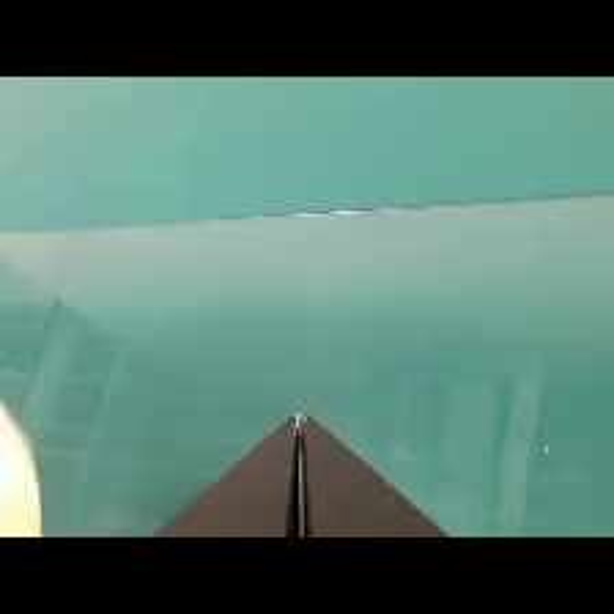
Given pixel [579, 448] and pixel [319, 363], return the one closer to the camera. -> pixel [579, 448]
Depth check: is pixel [420, 464] in front of pixel [267, 500] from the camera's point of view? -> no
Now find how far pixel [579, 448] is from pixel [555, 245]. -> roughly 20.0 cm
need distance pixel [308, 456] to pixel [319, 363] -> roughly 51.1 cm
Which is closer to where the photo was taken from, pixel [502, 420] or pixel [308, 456]? -> pixel [308, 456]
Where along the depth axis is pixel [555, 245], counting from the camera? -> roughly 61.1 cm
Kindly provide the distance between pixel [267, 500] and pixel [420, 464]. -> roughly 48.6 cm
